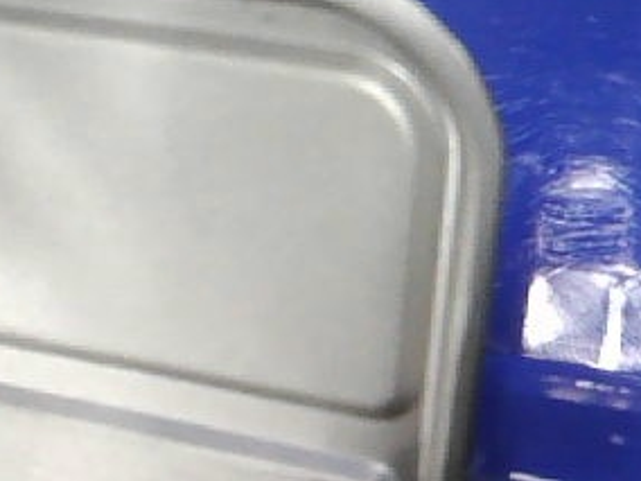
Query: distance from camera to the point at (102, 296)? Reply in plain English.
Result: I'd say 0.136 m.
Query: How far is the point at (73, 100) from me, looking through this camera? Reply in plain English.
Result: 0.134 m.
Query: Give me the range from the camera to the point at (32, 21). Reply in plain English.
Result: It's 0.134 m away.
